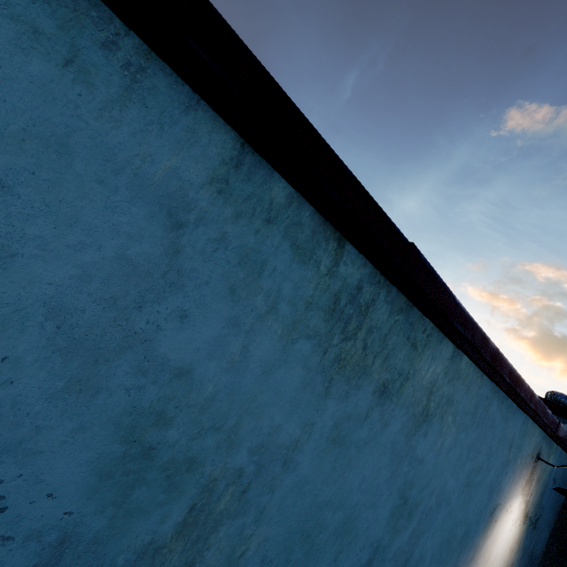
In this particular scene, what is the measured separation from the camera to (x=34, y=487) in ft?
3.64

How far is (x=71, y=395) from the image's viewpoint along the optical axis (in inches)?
44.2

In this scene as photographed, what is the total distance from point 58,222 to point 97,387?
2.17 feet

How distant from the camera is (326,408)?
1.87 meters

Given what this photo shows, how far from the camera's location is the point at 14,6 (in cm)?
87

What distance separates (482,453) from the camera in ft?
10.9

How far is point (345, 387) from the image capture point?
193cm

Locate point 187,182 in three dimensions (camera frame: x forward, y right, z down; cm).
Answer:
(121, -41, -43)

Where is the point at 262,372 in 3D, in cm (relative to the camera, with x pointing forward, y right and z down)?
(157, -11, 49)

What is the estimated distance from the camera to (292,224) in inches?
59.2

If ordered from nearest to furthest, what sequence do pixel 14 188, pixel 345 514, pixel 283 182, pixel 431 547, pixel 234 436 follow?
pixel 14 188 < pixel 283 182 < pixel 234 436 < pixel 345 514 < pixel 431 547

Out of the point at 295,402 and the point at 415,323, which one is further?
the point at 415,323

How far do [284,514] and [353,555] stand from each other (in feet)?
3.39

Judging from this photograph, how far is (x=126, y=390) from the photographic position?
1222mm

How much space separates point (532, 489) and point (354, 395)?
5.16 meters

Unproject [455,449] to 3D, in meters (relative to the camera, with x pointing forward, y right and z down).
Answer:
(2.96, 1.80, 1.73)

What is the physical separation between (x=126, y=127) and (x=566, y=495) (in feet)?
21.3

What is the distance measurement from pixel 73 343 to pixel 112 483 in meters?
0.68

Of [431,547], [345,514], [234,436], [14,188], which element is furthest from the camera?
[431,547]

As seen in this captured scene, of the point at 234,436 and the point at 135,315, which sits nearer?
the point at 135,315

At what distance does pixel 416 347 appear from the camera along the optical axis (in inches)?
89.8

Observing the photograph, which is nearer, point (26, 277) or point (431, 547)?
point (26, 277)

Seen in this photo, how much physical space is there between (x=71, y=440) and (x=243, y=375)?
75cm
